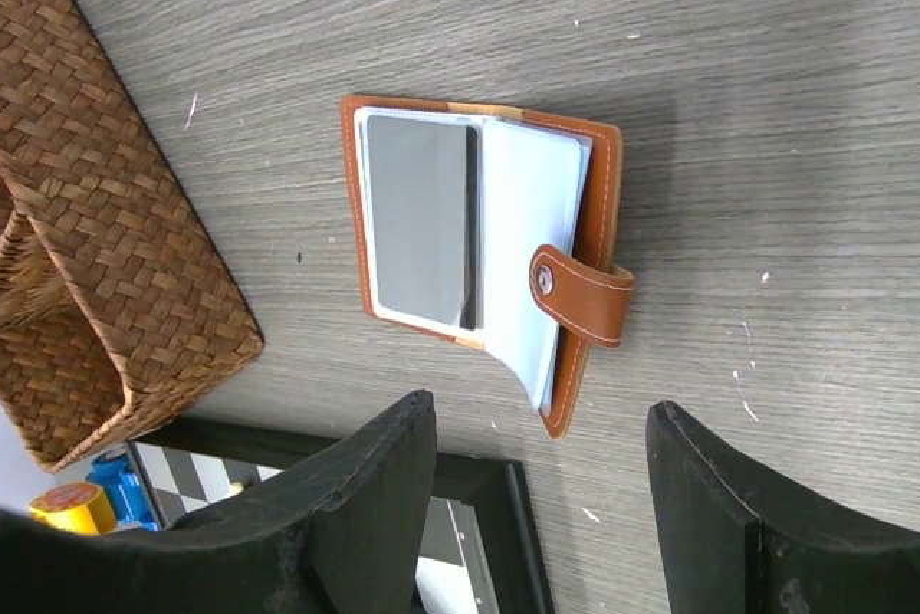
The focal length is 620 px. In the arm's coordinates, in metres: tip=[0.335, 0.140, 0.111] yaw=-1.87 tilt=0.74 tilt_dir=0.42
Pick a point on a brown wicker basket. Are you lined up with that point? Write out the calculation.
Brown wicker basket: at (94, 302)
Going straight down, the gripper lands at: (682, 306)
Gap right in the picture ~ -0.276 m
Gap up in the picture ~ -0.024 m
Picture right, in the arm's axes = (cos(yaw), sin(yaw)) = (cos(-1.87), sin(-1.87)) = (-0.295, -0.956)
Picture up, in the arm's axes = (-sin(yaw), cos(yaw)) = (0.956, -0.295)
Move = gap right * picture right + gap up * picture up = -0.276 * (-0.295, -0.956) + (-0.024) * (0.956, -0.295) = (0.058, 0.271) m
Target = tip + move = (0.335, 0.140) + (0.058, 0.271) = (0.393, 0.411) m
Distance to move = sqrt(0.058**2 + 0.271**2) = 0.277 m
Lined up (within 0.02 m)? 0.277 >= 0.02, so no
